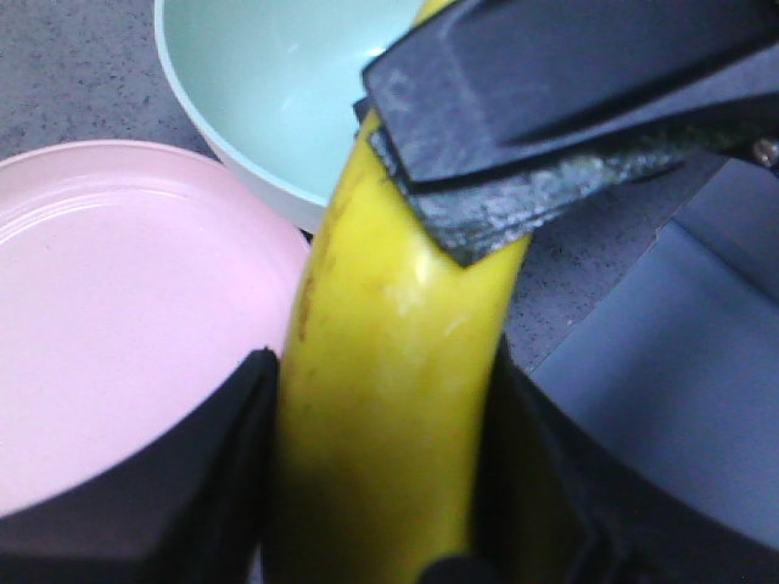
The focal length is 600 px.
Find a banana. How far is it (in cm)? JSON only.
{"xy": [393, 337], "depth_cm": 9.9}
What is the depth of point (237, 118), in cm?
27.6
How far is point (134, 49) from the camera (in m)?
0.339
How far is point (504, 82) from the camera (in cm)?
9.5
